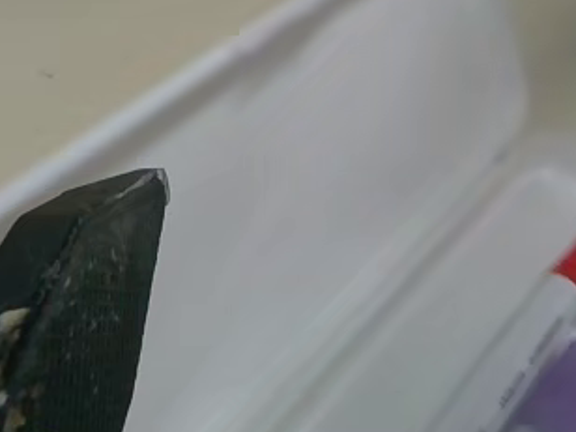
Which is nearer to us in this shot, the red marker at [500, 408] or the point at [34, 225]?
The point at [34, 225]
Which is the more distant of the point at [545, 292] and the point at [133, 275]?
The point at [545, 292]
Which one is less deep in the scene, the point at [530, 412] or the point at [75, 423]?
The point at [75, 423]
